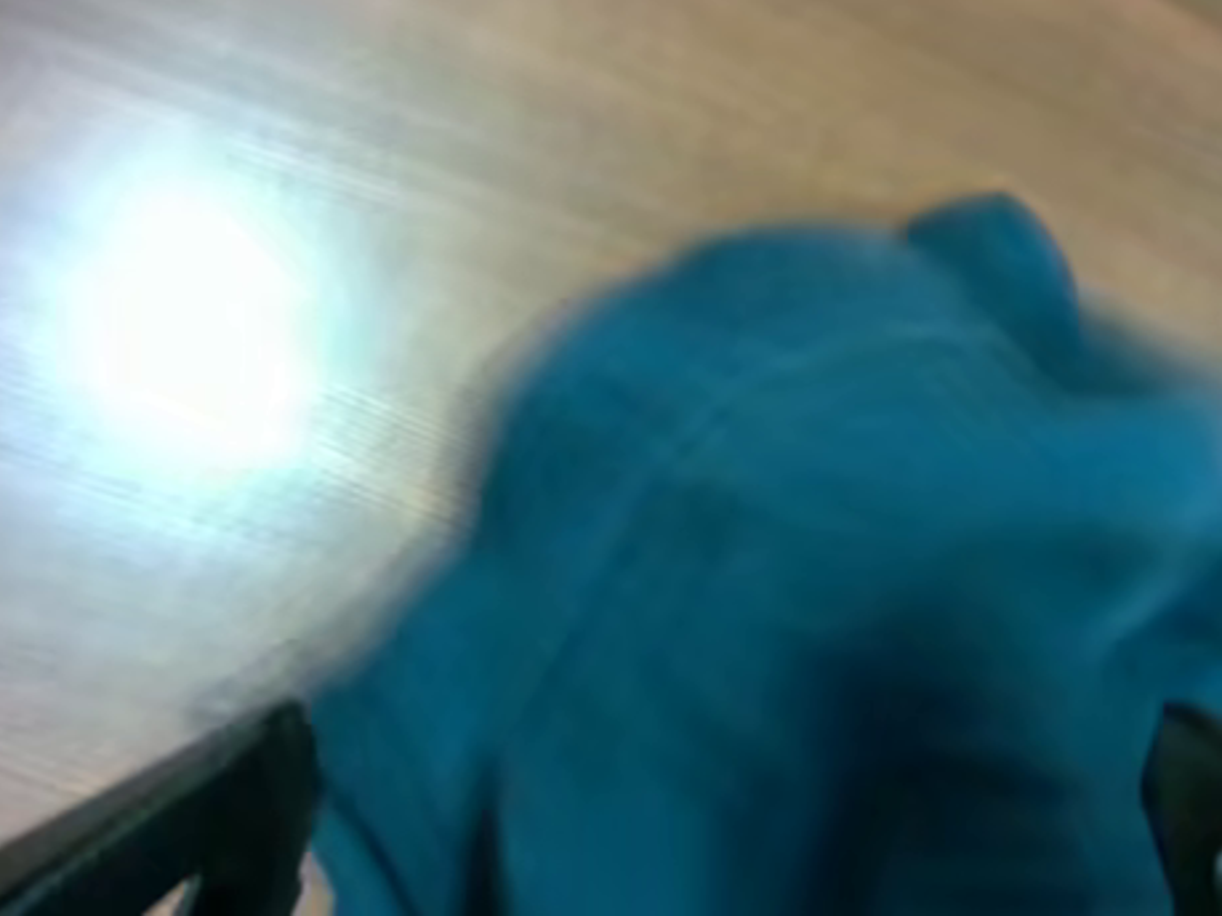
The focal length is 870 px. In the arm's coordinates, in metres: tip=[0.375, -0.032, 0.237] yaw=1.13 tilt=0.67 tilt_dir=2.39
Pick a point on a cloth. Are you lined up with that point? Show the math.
Cloth: at (882, 539)
Spot straight below the gripper: (581, 633)
Gap right in the picture ≈ 0.124 m
Gap up in the picture ≈ 0.039 m
Picture right, in the arm's axes = (cos(yaw), sin(yaw)) = (cos(1.13), sin(1.13)) = (0.427, 0.904)
Picture up, in the arm's axes = (-sin(yaw), cos(yaw)) = (-0.904, 0.427)
Move = gap right × picture right + gap up × picture up = 0.124 × (0.427, 0.904) + 0.039 × (-0.904, 0.427) = (0.018, 0.129) m
Target = tip + move = (0.375, -0.032) + (0.018, 0.129) = (0.393, 0.097) m
Distance to move = √(0.018² + 0.129²) = 0.130 m
Lined up (within 0.02 m)? 0.130 ≥ 0.02, so no
